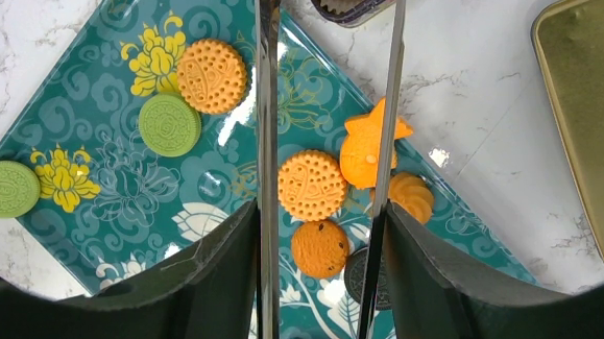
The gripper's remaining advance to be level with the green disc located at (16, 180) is 108 millimetres.
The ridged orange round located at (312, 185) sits 121 millimetres from the gripper's fingertips.
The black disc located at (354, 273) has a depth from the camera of 277 millimetres.
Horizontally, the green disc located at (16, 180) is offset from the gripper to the left.
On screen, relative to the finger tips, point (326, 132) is higher.
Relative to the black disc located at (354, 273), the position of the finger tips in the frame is higher.
